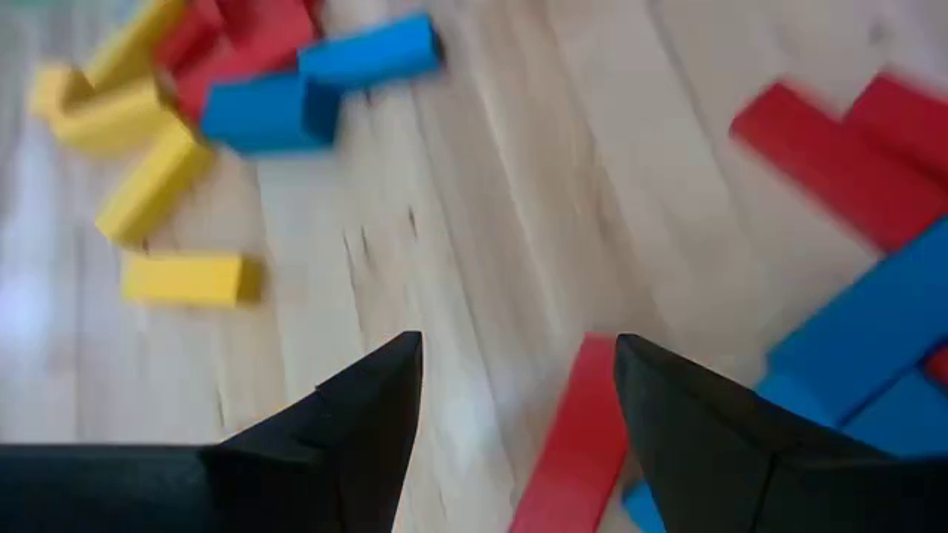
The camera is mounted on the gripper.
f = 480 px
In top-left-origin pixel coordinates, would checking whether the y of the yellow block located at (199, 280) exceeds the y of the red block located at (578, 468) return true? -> no
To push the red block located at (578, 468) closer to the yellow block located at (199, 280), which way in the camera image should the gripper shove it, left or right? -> left
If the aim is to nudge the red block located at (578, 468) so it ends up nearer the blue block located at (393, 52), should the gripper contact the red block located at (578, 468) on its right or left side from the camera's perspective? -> right
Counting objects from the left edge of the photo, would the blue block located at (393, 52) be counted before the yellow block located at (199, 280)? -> no
